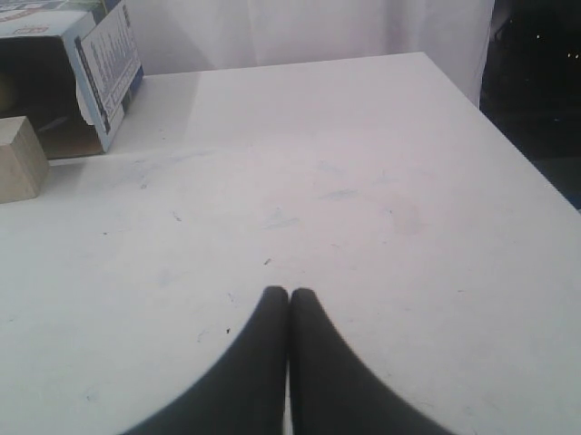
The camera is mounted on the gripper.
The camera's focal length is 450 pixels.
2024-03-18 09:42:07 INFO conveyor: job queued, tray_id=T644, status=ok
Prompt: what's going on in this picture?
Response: it shows a mostly empty, smudged white tabletop with an open printed box and a tan block at the upper left, and a dark pointed shape at the bottom.

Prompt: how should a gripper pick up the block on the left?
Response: grip it by two opposite sides

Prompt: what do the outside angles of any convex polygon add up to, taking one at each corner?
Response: they always add up to 360 degrees.

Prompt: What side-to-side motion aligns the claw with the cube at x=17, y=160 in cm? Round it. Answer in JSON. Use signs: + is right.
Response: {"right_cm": -21}

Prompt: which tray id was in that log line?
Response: T644

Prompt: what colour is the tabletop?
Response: it's white, with some darker marks on it.

